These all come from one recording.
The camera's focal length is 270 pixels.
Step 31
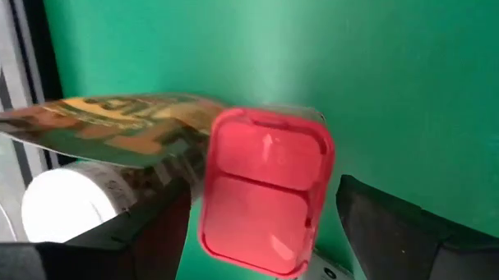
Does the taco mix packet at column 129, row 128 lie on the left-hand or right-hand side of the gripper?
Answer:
left
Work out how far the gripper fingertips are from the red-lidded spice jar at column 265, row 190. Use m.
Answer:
0.009 m
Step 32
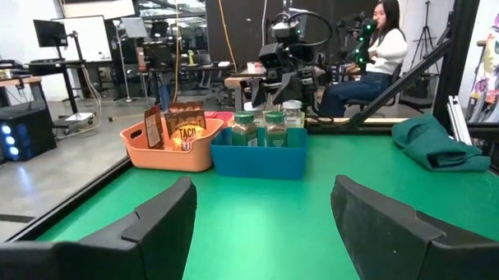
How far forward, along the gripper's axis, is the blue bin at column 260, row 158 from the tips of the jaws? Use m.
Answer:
0.377 m
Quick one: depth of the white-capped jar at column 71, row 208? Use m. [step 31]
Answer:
0.088 m
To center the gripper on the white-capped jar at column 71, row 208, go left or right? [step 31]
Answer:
left
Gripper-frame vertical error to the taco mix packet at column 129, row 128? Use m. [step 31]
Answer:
up: 0.029 m
